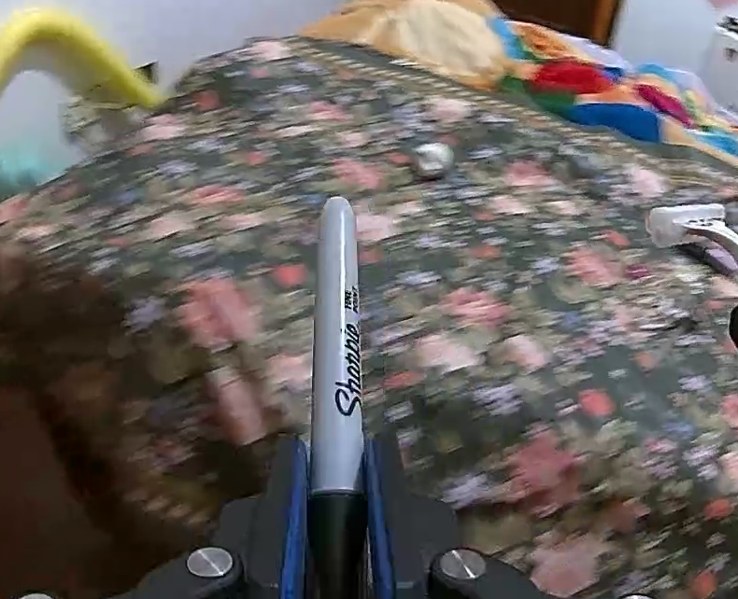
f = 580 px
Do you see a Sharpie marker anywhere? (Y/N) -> Y
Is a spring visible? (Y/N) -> N
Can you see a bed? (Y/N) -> Y
